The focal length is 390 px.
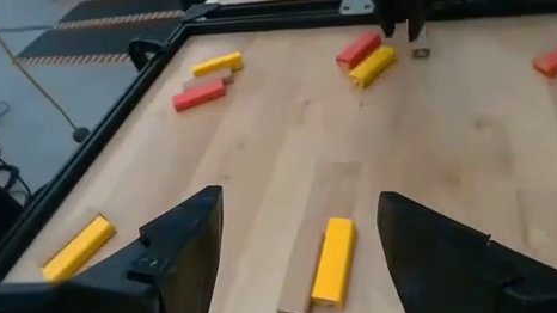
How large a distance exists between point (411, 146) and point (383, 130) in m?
0.04

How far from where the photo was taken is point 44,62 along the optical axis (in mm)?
2754

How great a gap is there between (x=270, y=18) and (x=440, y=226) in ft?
2.03

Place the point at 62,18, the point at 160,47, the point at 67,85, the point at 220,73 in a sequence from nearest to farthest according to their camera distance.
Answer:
the point at 220,73 < the point at 160,47 < the point at 67,85 < the point at 62,18

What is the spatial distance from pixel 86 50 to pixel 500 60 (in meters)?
2.87

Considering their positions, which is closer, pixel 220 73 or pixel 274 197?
pixel 274 197

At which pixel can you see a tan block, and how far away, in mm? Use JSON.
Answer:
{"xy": [297, 284], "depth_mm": 318}

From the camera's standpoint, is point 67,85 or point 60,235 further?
point 67,85

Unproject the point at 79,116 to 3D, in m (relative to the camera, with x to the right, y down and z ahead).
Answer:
(-1.121, -0.226, 2.151)

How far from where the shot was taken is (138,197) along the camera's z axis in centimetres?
44.6

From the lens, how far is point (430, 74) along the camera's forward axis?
480 mm

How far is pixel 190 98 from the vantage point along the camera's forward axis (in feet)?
1.77

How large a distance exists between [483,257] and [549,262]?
0.29 metres

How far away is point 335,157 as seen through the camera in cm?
42.3

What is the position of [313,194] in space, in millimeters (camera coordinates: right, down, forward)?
(35, 38, 394)

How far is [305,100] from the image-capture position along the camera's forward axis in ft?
1.64

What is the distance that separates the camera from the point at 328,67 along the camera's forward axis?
0.54 m

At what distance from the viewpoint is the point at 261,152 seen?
17.82 inches

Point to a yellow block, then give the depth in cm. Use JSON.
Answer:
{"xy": [335, 261], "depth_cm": 32.4}
